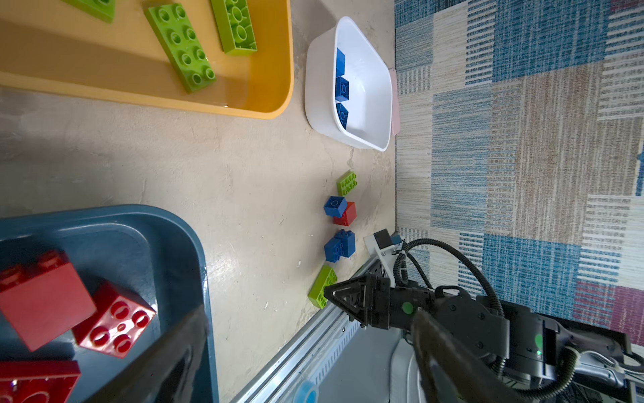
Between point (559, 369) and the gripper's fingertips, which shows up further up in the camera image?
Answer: the gripper's fingertips
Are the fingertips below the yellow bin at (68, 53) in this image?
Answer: yes
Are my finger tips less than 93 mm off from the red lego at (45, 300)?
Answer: no
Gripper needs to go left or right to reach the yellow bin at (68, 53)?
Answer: left
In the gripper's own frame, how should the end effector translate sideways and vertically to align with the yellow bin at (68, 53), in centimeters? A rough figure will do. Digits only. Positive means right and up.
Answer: [-17, 10]
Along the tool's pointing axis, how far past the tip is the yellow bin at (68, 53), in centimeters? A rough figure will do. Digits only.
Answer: 12
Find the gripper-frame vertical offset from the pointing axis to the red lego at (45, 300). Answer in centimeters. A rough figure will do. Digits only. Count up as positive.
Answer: -2
